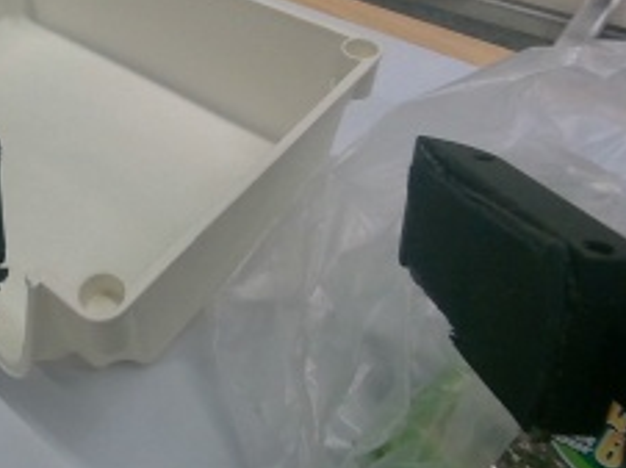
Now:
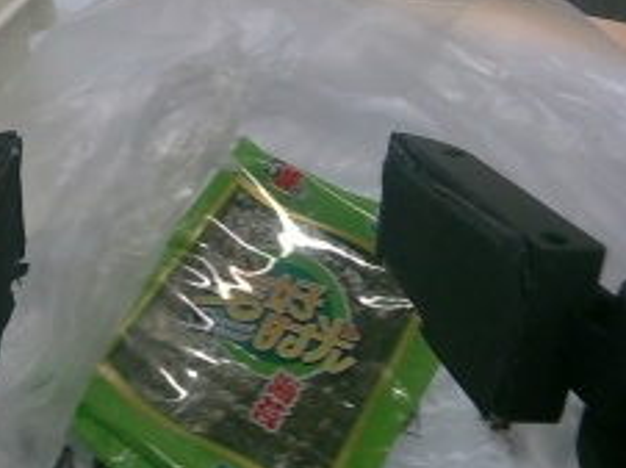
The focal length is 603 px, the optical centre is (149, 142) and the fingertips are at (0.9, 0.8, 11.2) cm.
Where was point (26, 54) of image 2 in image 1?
[342, 118]
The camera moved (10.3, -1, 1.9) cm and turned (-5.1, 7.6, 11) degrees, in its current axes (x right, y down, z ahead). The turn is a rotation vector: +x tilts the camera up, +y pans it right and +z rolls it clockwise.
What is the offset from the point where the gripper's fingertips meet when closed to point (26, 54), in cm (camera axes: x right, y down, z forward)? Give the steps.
In image 1: (342, 118)
Lens distortion: small
With the camera's turn undone = (342, 118) rotated by (5.1, -7.6, -11) degrees = (246, 38)
Disparity in x = 246 - 26 = 220 px
Pixels from centre = 246 - 149 = 97 px
Depth = (focal length * move right - pixels from centre * move ahead) / disparity = (603 * 10.3 - 97 * 1.9) / 220 = (6210.9 - 184.3) / 220 = 6026.6 / 220 = 27.4 cm
Right of the camera = (x - centre x) * depth / focal length = (26 - 149) * 27.4 / 603 = -5.6 cm
Down from the camera = (y - centre y) * depth / focal length = (54 - 142) * 27.4 / 603 = -4.0 cm
Offset = (right, down, depth) - fingertips = (-5.6, -4.0, 27.4) - (0.9, 0.8, 11.2) = (-6.5, -4.8, 16.2) cm
Between the fingers? no
